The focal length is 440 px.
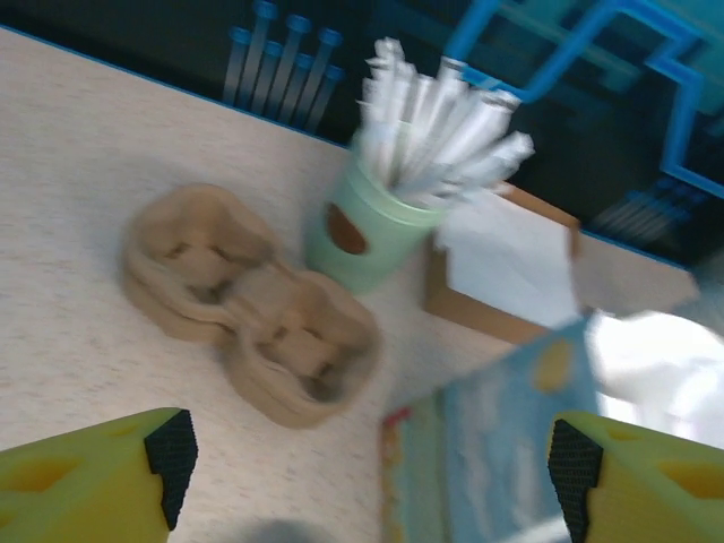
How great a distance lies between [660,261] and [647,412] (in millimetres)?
616

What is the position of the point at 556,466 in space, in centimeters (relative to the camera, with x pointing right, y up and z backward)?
(4.0, -4.0, -9.0)

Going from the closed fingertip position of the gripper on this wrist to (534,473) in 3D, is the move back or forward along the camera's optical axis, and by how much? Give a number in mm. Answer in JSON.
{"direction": "forward", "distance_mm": 116}

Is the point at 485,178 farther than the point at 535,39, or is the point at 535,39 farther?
the point at 535,39

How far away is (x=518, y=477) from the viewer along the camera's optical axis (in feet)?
0.722

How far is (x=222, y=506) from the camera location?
0.338 m

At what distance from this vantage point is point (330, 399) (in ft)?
1.082

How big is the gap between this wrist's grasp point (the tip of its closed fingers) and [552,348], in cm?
16.7

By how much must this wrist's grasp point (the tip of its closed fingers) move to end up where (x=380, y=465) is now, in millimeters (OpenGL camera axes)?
(16, -143, -307)

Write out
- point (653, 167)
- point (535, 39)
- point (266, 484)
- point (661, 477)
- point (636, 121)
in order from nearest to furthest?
point (661, 477), point (266, 484), point (535, 39), point (636, 121), point (653, 167)

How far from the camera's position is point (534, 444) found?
0.215 metres

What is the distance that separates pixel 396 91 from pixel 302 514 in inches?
13.91

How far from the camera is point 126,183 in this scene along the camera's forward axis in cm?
44.0

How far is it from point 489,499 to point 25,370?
1.118ft

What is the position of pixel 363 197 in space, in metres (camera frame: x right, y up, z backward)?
(0.001, 0.061, -0.369)

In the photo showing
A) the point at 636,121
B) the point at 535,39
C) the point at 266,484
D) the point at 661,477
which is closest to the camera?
the point at 661,477

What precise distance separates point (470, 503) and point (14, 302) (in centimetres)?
37.2

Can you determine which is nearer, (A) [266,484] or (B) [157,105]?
(A) [266,484]

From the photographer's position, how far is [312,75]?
52.9cm

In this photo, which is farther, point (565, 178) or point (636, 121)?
point (565, 178)

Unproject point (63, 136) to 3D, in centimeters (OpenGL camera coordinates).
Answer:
(-30.0, 13.6, -43.9)

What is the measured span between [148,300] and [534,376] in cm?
26.7

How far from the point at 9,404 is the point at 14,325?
6.2cm

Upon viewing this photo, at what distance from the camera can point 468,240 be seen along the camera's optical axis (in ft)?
1.735

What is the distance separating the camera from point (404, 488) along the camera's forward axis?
1.149 ft

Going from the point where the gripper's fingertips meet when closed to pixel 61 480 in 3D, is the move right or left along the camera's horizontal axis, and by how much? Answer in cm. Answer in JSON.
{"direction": "left", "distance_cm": 4.6}

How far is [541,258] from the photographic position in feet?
1.886
